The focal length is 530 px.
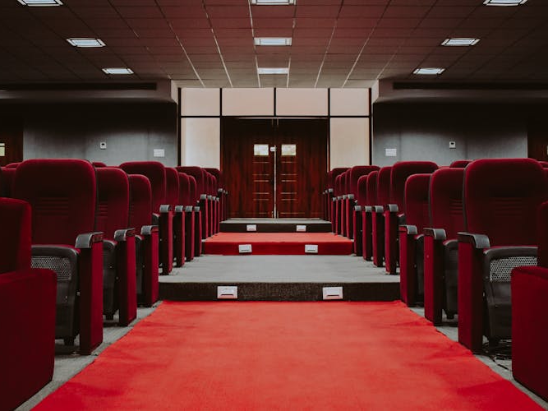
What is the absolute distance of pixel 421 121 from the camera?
10258 millimetres

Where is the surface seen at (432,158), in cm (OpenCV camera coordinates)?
(310, -92, 1030)

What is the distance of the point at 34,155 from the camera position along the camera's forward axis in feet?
33.3

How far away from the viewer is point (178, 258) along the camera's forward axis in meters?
4.18

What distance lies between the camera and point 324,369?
6.50 ft

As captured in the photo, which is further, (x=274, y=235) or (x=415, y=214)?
(x=274, y=235)

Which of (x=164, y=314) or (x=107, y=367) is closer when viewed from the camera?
(x=107, y=367)

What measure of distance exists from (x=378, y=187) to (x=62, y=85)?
24.9ft

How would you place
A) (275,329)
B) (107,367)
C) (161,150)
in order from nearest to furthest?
(107,367)
(275,329)
(161,150)

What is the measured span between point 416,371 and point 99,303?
4.43ft

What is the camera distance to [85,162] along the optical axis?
2327mm

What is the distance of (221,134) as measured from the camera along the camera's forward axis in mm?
10393

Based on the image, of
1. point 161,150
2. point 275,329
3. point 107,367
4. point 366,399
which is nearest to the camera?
point 366,399

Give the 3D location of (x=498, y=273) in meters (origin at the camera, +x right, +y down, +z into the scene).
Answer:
(0.92, 0.28, 2.17)

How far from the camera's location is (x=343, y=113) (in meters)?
10.4

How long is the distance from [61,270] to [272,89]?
8.66 meters

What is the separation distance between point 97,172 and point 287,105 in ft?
26.1

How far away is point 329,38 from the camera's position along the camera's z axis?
7.23 m

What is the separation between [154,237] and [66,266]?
1044 millimetres

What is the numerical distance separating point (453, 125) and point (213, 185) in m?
5.57

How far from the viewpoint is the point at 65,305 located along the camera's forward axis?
2155mm

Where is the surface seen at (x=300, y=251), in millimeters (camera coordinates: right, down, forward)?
(265, 460, 5302)

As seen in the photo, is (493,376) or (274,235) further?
(274,235)
